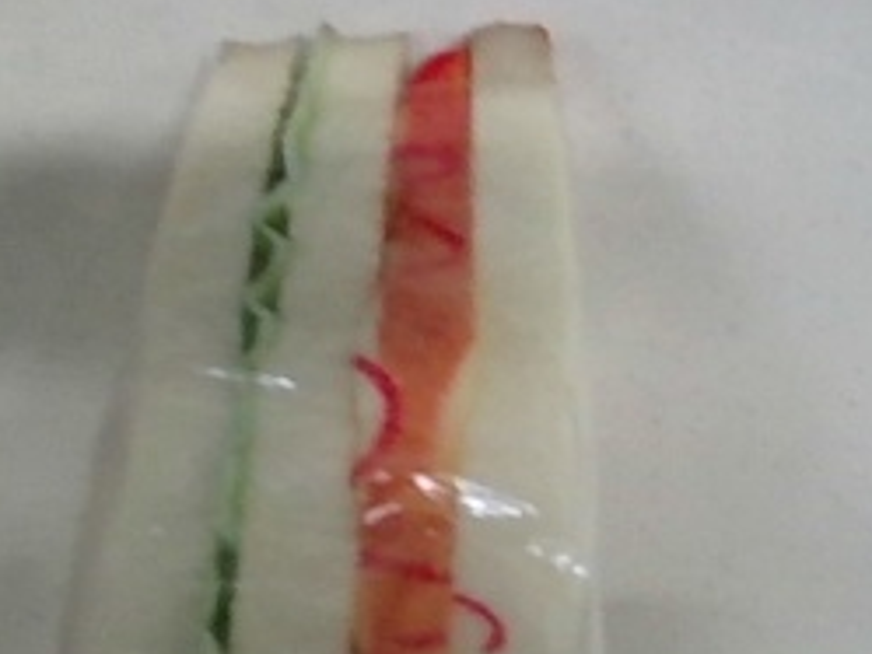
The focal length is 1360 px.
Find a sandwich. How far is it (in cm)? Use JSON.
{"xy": [348, 568], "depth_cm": 13.5}
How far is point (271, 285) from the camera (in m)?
0.150
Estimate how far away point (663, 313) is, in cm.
19.9
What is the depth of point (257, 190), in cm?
15.8
